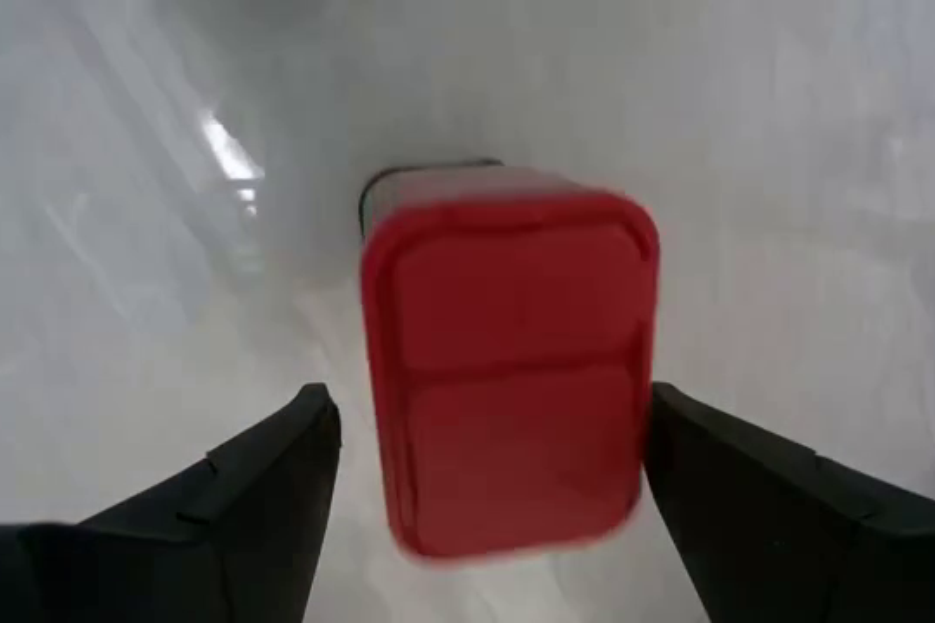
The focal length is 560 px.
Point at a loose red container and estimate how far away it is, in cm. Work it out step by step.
Pixel: (509, 374)
Opposite edges: (369, 362), (651, 362)
Apparent size = 651 − 369 = 282 px
True size ≈ 4.6 cm
Distance = focal length × true size / apparent size = 560 × 4.6 / 282 = 9.1 cm
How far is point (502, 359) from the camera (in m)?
0.085
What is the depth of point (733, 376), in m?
0.199
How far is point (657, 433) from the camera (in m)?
0.097
